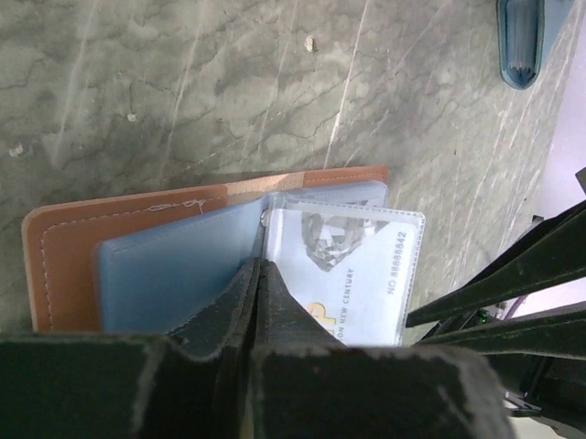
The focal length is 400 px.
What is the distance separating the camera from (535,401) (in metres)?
0.345

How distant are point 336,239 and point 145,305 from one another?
7.2cm

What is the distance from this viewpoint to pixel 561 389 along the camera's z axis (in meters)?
0.328

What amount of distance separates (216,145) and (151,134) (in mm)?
23

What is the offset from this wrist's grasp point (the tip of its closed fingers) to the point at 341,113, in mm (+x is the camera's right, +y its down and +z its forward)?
(33, -64, 23)

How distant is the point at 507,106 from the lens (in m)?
0.339

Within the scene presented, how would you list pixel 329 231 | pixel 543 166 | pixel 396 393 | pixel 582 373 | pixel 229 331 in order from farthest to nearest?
pixel 543 166 → pixel 582 373 → pixel 329 231 → pixel 229 331 → pixel 396 393

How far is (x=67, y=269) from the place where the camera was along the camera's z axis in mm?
98

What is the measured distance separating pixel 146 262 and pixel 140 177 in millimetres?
24

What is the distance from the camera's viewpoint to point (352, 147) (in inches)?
7.28

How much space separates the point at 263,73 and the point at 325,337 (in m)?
0.093

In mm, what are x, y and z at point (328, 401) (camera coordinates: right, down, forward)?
(3, 14, 31)

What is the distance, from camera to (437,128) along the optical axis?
248mm

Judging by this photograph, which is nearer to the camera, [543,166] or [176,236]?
[176,236]

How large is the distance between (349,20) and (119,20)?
0.317 feet

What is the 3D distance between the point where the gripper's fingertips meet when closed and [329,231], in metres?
0.029

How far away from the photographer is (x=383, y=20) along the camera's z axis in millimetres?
176

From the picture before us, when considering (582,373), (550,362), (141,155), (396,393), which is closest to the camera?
(396,393)

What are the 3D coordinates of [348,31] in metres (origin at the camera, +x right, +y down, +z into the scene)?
(0.022, -0.076, 0.161)

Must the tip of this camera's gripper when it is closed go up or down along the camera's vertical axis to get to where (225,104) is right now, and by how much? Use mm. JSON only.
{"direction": "up", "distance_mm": 55}

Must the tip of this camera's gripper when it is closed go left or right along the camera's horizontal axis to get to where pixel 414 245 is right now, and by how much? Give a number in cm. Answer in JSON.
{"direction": "right", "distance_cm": 5.8}

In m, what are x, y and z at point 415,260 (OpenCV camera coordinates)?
(0.047, 0.016, 0.156)

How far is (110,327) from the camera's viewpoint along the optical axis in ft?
0.346

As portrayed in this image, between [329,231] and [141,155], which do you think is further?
[329,231]

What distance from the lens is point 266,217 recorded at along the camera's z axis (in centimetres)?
14.7

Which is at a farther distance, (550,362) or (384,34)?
(550,362)

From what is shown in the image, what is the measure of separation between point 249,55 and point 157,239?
0.216 feet
